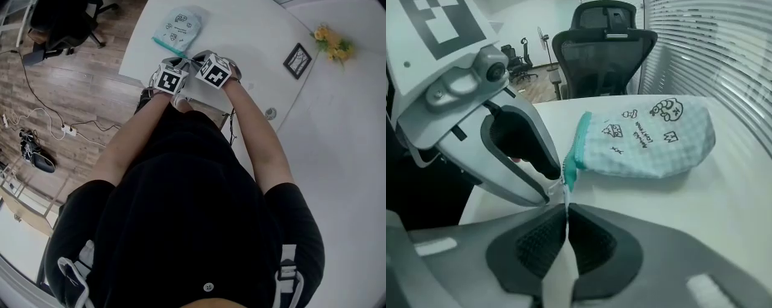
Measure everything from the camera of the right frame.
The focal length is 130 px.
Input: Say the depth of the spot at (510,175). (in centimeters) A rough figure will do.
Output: The camera is 9 centimeters from the spot at (510,175).
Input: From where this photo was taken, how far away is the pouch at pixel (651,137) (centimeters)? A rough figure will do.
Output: Somewhere near 15 centimeters.
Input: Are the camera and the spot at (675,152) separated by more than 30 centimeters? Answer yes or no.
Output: No.
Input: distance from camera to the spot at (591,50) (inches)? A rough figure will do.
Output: The spot at (591,50) sits about 18 inches away.
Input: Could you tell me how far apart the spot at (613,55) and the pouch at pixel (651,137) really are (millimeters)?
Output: Looks like 590 millimeters.
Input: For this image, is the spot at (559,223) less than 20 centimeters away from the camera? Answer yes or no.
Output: Yes.
